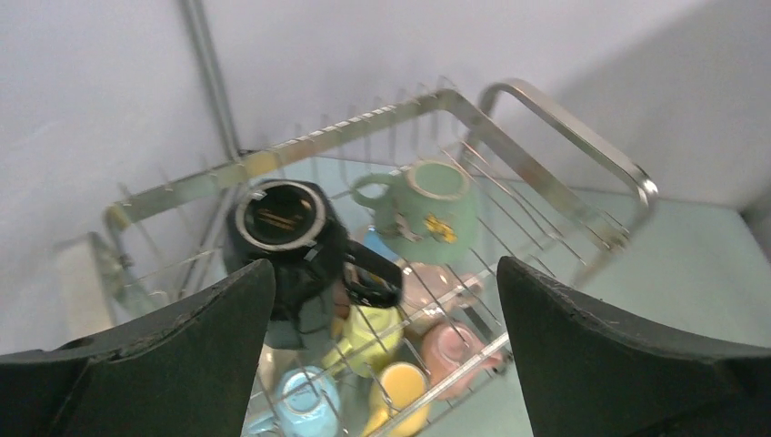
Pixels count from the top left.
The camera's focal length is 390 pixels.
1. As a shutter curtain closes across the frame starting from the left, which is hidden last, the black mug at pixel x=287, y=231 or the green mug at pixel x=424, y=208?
the green mug
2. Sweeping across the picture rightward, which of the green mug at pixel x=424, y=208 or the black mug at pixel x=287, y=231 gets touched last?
the green mug
